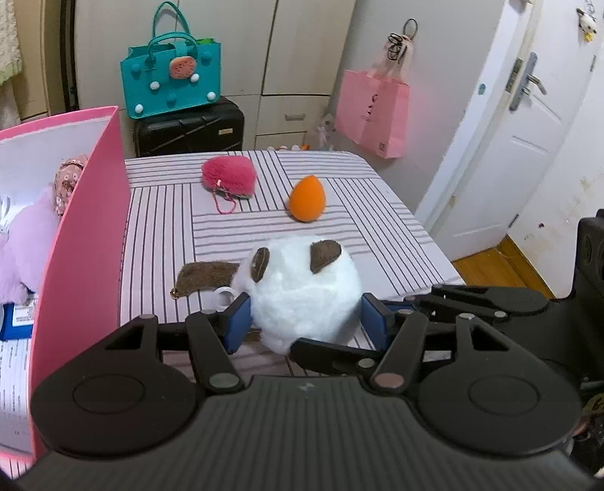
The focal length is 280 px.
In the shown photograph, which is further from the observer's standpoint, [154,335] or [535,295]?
[535,295]

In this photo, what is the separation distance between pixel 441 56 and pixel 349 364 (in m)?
0.893

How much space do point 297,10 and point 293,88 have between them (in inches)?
13.46

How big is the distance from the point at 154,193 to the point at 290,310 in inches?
9.45

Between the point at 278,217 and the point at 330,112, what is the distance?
1.057 metres

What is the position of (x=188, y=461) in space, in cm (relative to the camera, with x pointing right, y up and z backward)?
(-2.0, -3.9, -3.3)

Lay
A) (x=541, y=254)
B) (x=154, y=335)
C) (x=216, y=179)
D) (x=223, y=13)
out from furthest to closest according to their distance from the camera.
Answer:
(x=541, y=254) > (x=223, y=13) > (x=216, y=179) > (x=154, y=335)

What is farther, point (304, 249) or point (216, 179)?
point (216, 179)

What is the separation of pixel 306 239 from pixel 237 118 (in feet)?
2.566

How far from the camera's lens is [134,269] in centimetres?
21.7

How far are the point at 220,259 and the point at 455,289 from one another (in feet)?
0.647

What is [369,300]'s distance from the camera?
0.136 m

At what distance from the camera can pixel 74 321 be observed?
101 millimetres

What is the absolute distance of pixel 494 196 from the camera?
989 millimetres

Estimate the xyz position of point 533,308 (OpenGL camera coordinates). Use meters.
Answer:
(0.134, -0.044, -0.120)

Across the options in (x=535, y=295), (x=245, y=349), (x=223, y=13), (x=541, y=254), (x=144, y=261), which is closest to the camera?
(x=535, y=295)

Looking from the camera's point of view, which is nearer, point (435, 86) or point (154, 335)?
point (154, 335)

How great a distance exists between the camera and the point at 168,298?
0.207 m

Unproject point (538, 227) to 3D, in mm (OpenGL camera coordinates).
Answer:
(1351, 31, -1209)

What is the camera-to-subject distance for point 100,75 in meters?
0.621

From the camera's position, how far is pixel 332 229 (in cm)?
31.1

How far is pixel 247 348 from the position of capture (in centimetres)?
19.6

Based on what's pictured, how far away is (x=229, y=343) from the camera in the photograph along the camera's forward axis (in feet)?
0.336
